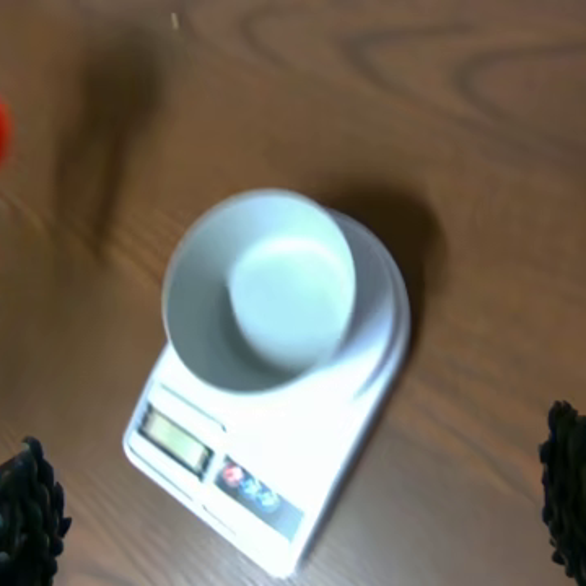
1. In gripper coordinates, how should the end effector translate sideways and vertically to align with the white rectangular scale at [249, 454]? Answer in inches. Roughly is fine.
1 in to the left, then 7 in down
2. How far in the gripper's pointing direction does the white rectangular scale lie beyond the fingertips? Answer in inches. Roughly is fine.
8 in
